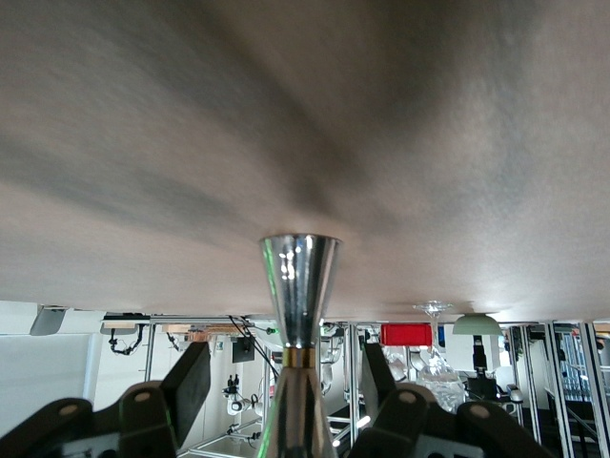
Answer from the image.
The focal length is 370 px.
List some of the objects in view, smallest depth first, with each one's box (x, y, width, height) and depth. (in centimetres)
1. silver metal jigger: [258, 234, 82, 224]; 15.7 cm
2. clear wine glass: [414, 301, 51, 112]; 60.3 cm

